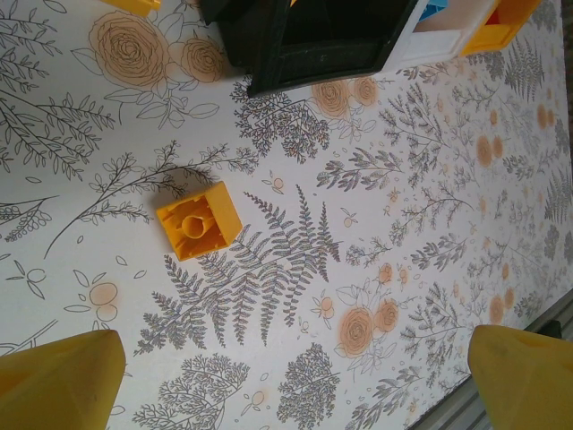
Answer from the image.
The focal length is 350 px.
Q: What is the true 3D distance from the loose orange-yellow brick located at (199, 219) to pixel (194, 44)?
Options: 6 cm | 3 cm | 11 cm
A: 11 cm
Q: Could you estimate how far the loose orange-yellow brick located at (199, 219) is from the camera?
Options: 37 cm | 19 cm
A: 19 cm
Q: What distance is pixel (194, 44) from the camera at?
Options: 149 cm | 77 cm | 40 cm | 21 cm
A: 21 cm
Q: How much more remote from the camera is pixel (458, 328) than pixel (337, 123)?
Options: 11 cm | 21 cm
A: 11 cm
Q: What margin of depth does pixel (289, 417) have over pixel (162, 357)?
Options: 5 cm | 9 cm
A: 5 cm
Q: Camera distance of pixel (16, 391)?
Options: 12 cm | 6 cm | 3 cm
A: 6 cm
